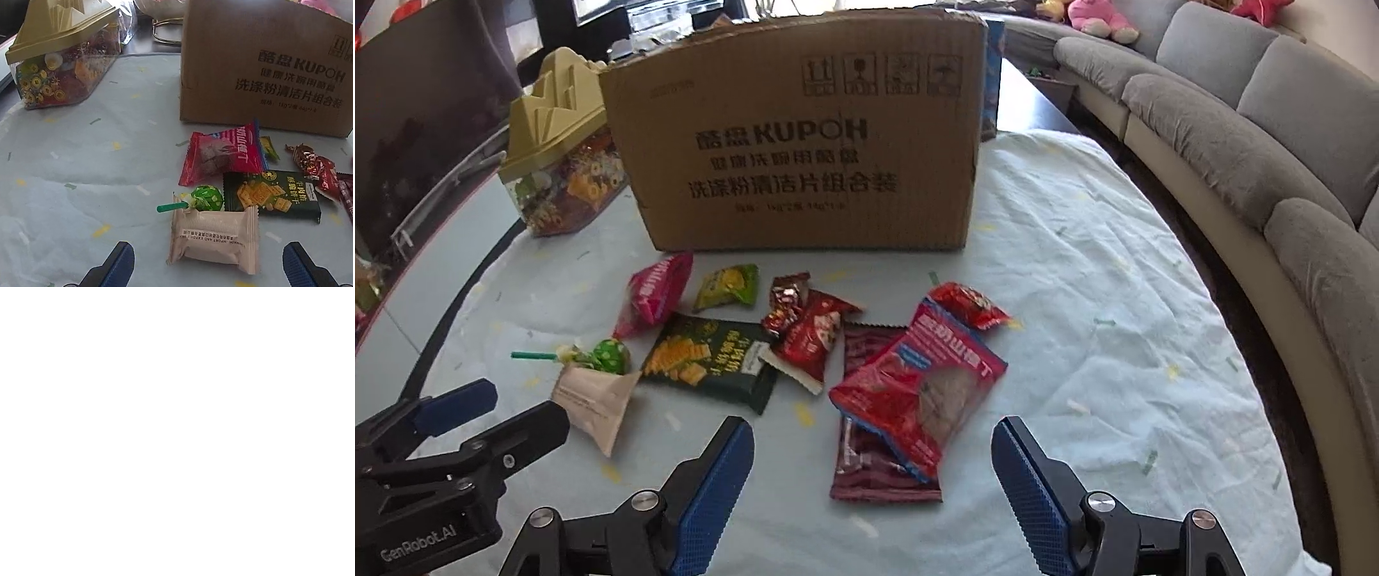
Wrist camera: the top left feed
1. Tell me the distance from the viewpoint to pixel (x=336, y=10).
1.633 m
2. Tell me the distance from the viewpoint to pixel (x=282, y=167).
0.208 m
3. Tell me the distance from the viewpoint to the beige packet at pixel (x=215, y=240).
0.130 m
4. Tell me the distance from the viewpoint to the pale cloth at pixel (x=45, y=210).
0.168 m
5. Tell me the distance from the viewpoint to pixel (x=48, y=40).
0.224 m
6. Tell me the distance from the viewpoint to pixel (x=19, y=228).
0.153 m
